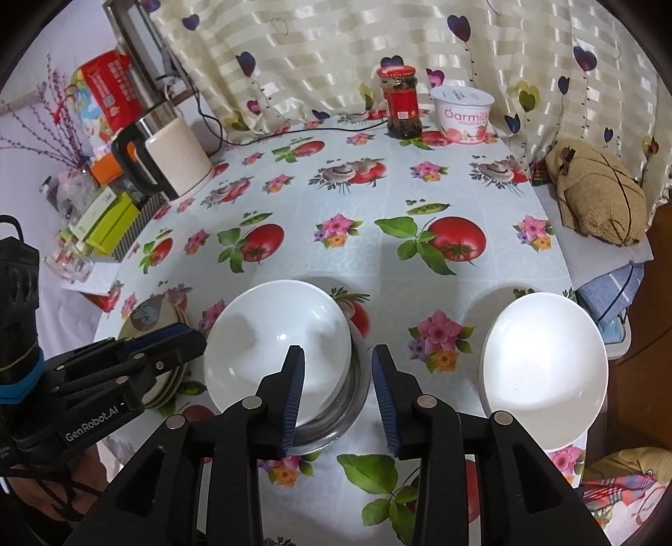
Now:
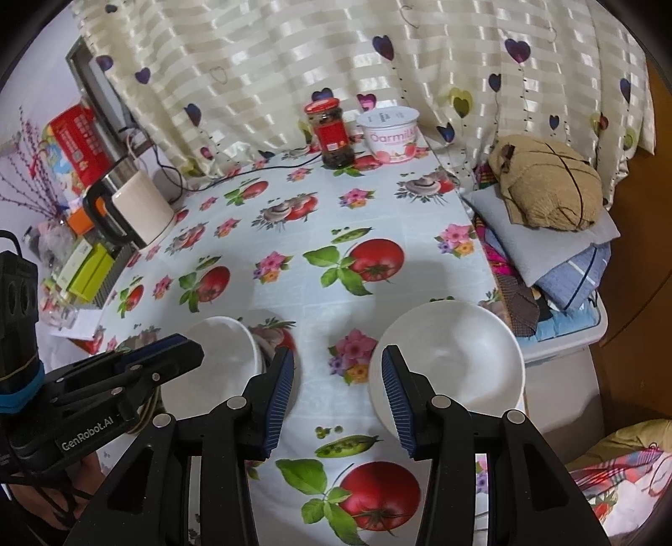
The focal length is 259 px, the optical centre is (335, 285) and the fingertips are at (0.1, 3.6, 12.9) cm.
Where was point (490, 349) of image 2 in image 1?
[580, 349]
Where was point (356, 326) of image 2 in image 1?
[439, 308]
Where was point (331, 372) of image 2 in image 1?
[412, 357]
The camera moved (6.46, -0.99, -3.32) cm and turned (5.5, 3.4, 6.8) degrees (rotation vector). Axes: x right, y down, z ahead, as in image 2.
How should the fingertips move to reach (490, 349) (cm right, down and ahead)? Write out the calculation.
In image 1: (580, 349)
Lens distortion: too large to triangulate
Estimated depth ≈ 16.4 cm
Right of the camera ≈ 11.6 cm
Down from the camera ≈ 4.7 cm
Offset = (right, down, depth) - fingertips = (11.6, 4.7, 16.4) - (0.1, 3.6, 12.9) = (11.5, 1.1, 3.5) cm
Between the fingers? no
